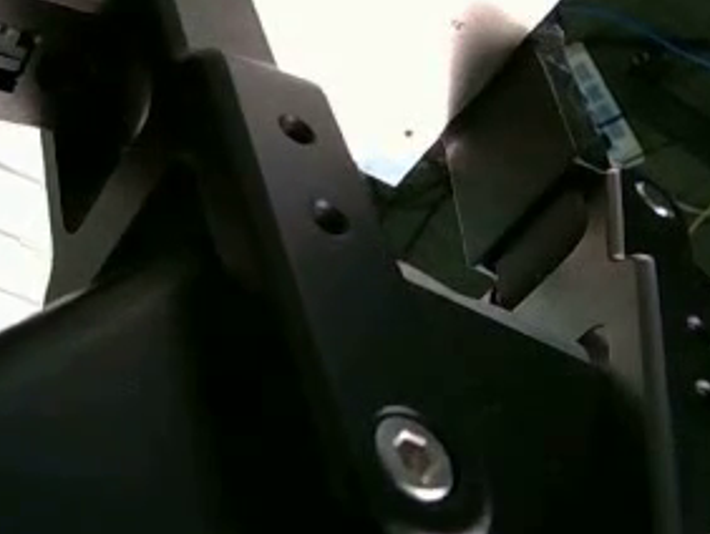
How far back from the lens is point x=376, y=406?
It's roughly 7.1 centimeters from the lens.
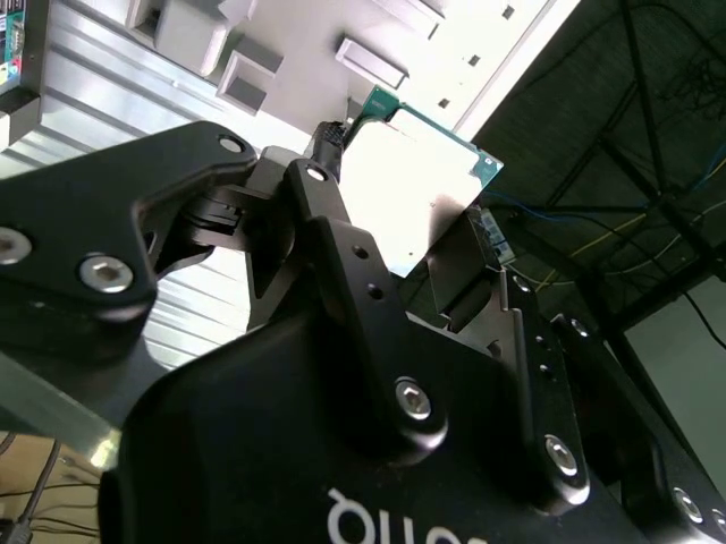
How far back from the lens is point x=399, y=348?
It's roughly 7.5 centimeters from the lens.
